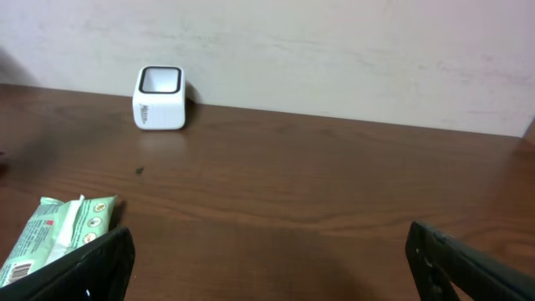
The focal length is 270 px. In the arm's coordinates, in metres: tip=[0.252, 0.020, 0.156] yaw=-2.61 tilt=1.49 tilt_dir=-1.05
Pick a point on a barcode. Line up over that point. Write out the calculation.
Barcode: at (21, 270)
Where the gripper would land: below the picture
Gap right in the picture: about -0.197 m
Gap up in the picture: about 0.082 m
Picture right, in the arm's axes = (cos(yaw), sin(yaw)) = (cos(-2.61), sin(-2.61)) = (-0.862, -0.507)
Picture up, in the arm's axes = (-sin(yaw), cos(yaw)) = (0.507, -0.862)
Move = gap right * picture right + gap up * picture up = -0.197 * (-0.862, -0.507) + 0.082 * (0.507, -0.862) = (0.211, 0.029) m
Target = tip + move = (0.252, 0.020) + (0.211, 0.029) = (0.463, 0.049) m
Length of the move = sqrt(0.211^2 + 0.029^2) = 0.213 m
Already lined up (within 0.02 m)? 0.213 >= 0.02, so no
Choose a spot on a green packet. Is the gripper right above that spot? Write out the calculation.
Green packet: at (68, 224)
Where the gripper would land: below the picture
Gap right in the picture: about -0.187 m
Gap up in the picture: about 0.128 m
Picture right, in the arm's axes = (cos(yaw), sin(yaw)) = (cos(-2.61), sin(-2.61)) = (-0.862, -0.507)
Picture up, in the arm's axes = (-sin(yaw), cos(yaw)) = (0.507, -0.862)
Move = gap right * picture right + gap up * picture up = -0.187 * (-0.862, -0.507) + 0.128 * (0.507, -0.862) = (0.226, -0.016) m
Target = tip + move = (0.252, 0.020) + (0.226, -0.016) = (0.478, 0.004) m
Length of the move = sqrt(0.226^2 + (-0.016)^2) = 0.227 m
Lined up (within 0.02 m)? 0.227 >= 0.02, so no
